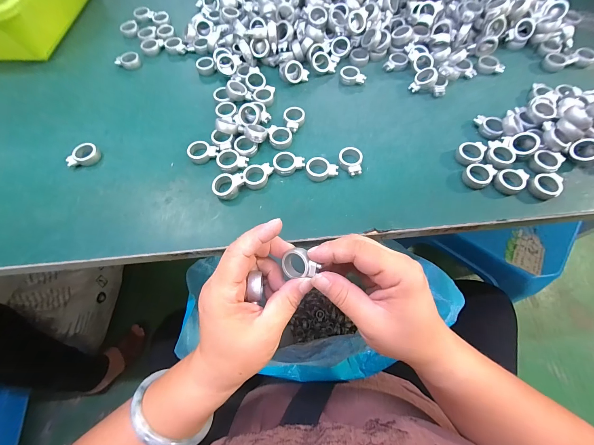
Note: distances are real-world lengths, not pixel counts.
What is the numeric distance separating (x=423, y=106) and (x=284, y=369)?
0.357 meters

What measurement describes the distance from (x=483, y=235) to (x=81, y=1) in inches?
31.57

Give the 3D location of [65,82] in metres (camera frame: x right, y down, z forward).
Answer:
(-0.317, -0.191, 0.366)

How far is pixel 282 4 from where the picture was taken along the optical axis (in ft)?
1.140

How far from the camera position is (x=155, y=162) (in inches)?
12.15

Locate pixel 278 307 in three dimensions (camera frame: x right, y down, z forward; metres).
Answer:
(-0.014, 0.064, 0.201)

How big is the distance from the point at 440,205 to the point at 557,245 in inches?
16.55

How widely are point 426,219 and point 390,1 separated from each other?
32.1 cm

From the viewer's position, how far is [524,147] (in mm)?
293

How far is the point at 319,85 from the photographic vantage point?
352mm

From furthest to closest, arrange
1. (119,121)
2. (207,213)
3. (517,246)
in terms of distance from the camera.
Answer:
(517,246), (119,121), (207,213)

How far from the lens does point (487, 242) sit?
51.1cm

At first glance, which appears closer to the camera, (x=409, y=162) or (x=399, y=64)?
(x=409, y=162)

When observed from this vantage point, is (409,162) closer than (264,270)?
No

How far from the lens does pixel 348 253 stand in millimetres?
194

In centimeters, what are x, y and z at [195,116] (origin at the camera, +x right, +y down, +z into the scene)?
(-12.7, -13.4, 33.6)

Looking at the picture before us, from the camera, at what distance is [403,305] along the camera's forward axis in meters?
0.183

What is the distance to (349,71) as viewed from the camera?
1.146ft

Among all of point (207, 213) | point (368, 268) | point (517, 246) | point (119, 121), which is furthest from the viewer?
point (517, 246)

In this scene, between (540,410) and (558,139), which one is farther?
(558,139)

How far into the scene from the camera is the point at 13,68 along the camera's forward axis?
14.75 inches

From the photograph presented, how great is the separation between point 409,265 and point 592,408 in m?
1.142

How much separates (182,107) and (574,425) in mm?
495
